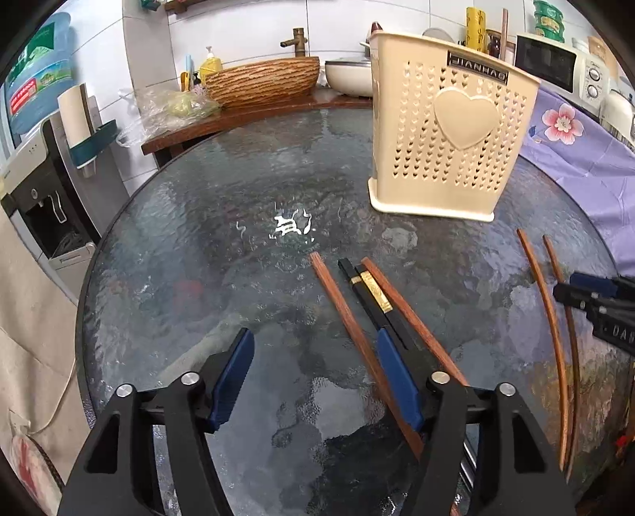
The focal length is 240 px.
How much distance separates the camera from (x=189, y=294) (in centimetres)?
16.6

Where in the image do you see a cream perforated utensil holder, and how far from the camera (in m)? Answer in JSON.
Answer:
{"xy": [449, 131], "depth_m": 0.144}

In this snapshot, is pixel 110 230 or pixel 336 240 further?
pixel 110 230

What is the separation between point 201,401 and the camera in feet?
0.205

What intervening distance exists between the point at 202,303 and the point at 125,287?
0.312 ft

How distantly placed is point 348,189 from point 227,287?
15.8 cm

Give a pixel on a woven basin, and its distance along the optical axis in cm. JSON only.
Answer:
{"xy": [261, 79], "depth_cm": 51.5}

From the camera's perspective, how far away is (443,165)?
170 mm

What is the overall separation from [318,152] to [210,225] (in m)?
0.188

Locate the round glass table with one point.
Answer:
[206,222]

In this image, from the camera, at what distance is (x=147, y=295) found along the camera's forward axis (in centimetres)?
16.6

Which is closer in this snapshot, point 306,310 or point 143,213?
point 306,310

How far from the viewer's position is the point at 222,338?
0.142 meters

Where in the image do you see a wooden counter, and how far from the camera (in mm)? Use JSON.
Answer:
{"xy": [253, 115], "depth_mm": 562}

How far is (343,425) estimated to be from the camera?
0.344 feet

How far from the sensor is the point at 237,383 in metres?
0.085

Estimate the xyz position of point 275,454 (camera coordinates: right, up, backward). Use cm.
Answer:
(-2.1, -9.5, -9.5)

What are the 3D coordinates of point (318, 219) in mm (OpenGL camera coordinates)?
(1, 42, -213)

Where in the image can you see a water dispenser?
(39,187)

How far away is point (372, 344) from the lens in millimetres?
134

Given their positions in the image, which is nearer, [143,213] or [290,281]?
[290,281]
